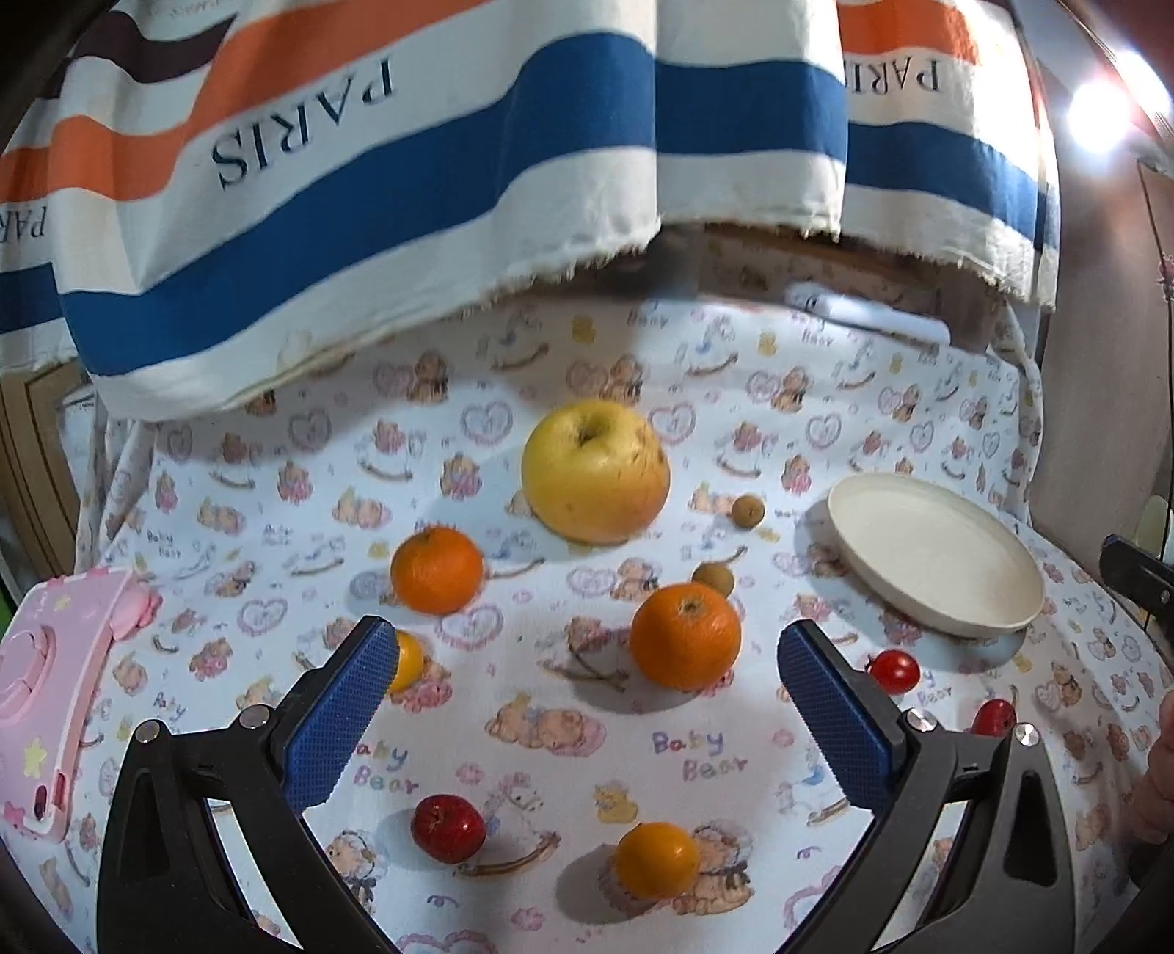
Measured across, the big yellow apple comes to 3 inches.
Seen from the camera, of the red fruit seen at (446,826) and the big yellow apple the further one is the big yellow apple.
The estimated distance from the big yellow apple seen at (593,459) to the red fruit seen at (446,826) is 7 inches.
